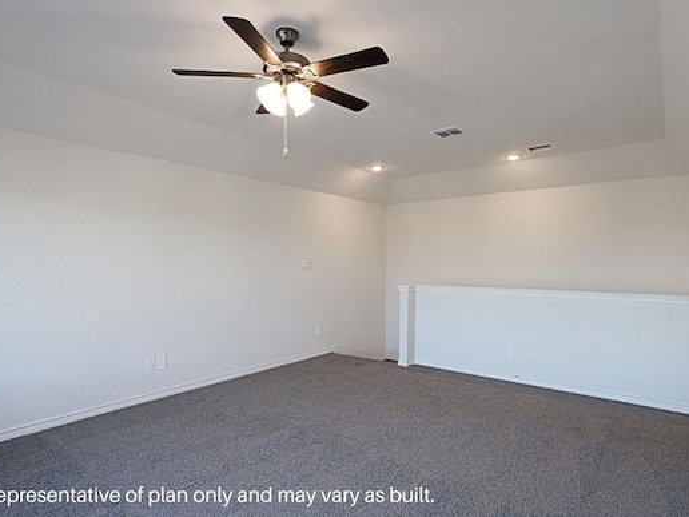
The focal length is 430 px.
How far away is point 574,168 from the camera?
4.81m

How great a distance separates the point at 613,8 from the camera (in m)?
2.06

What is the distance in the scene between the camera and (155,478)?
250 centimetres

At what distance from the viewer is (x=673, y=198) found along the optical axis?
4.55 meters

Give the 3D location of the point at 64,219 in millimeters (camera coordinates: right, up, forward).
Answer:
(-2195, 304, 3379)

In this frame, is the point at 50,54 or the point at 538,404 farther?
the point at 538,404

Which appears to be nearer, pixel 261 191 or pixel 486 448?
pixel 486 448

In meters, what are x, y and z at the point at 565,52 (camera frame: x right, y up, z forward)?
(1.28, 1.19, 2.50)

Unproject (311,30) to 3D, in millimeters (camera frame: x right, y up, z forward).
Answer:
(-173, 1209, 2281)

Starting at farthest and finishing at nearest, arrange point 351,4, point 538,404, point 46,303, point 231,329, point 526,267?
point 526,267 → point 231,329 → point 538,404 → point 46,303 → point 351,4

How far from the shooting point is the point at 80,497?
231 cm

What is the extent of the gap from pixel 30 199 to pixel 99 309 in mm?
987

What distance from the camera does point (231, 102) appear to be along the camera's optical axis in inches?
130

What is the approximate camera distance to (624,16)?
2.12 metres

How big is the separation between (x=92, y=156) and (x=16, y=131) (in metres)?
0.53

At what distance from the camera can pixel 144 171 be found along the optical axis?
153 inches

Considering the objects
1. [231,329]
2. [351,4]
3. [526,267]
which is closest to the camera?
[351,4]

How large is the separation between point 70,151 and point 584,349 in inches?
193

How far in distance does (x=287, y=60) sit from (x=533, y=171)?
150 inches

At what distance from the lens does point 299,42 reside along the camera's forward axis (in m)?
2.42

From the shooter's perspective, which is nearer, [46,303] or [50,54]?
[50,54]

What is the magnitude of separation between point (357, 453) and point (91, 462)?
168 cm

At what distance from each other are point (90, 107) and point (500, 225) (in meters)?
4.73
